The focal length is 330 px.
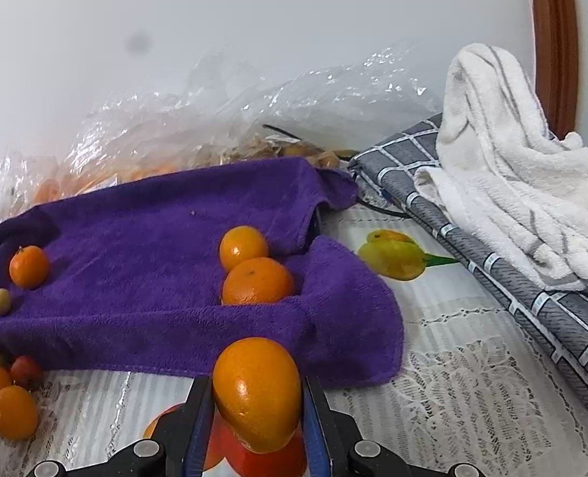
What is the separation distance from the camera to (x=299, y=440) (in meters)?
0.13

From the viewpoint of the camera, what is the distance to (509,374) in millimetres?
144

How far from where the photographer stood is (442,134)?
12.23 inches

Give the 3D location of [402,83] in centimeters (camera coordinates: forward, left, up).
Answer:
(28.6, -10.6, 15.2)

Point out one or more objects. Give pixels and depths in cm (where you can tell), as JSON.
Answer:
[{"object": "white towel", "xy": [538, 192]}, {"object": "table", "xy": [440, 420], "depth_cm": 13.0}, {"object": "grey checked cloth", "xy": [576, 333]}]

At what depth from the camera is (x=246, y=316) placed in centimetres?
15.0

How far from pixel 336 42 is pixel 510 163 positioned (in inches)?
10.98

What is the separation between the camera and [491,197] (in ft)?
0.67

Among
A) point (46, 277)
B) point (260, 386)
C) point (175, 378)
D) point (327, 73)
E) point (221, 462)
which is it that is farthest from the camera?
point (327, 73)

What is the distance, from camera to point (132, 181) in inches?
12.91

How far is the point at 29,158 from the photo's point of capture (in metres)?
0.36

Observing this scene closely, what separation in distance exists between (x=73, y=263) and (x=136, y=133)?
17.3cm

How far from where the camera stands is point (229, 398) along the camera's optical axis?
0.10m

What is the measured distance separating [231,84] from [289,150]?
0.10m

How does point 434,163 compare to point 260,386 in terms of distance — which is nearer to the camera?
point 260,386

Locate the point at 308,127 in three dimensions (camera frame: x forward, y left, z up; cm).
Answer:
(35.9, -1.9, 12.5)

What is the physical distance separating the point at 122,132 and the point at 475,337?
40.3 cm

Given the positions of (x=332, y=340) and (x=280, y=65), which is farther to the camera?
(x=280, y=65)
